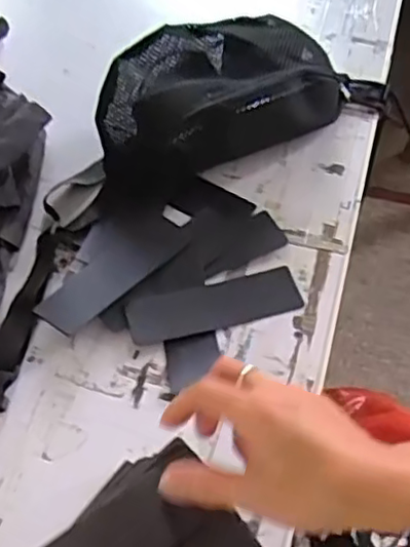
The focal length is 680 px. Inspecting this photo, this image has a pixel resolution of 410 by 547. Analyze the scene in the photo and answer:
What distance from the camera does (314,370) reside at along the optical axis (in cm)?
55.0

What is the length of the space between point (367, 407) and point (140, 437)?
806 mm

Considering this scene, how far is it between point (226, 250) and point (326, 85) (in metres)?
0.20

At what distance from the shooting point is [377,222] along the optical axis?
1.66 metres

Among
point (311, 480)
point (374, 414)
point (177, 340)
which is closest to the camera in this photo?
point (311, 480)

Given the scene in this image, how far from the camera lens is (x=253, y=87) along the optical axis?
2.067ft

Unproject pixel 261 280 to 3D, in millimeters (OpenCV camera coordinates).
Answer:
(50, 7, 600)

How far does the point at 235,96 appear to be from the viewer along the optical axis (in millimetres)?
624

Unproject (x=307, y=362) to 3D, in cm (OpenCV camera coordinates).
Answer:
(8.4, 7.3, 55.3)

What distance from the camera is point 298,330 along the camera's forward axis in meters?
0.57

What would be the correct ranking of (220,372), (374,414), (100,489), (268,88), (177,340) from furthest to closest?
(374,414) → (268,88) → (177,340) → (100,489) → (220,372)

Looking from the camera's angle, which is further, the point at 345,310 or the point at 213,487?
the point at 345,310

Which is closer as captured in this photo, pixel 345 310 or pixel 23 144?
pixel 23 144

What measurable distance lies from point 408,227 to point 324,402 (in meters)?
1.33

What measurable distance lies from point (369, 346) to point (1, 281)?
1.04m

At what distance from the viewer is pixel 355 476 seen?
1.167ft

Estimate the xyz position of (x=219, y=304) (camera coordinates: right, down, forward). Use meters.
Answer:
(0.013, 0.027, 0.586)

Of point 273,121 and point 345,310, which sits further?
point 345,310

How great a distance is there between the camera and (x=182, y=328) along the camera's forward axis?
57.2 centimetres

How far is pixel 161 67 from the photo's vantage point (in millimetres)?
664

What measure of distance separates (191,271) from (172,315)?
48 mm

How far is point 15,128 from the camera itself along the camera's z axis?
588mm

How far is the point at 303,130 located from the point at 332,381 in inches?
30.83
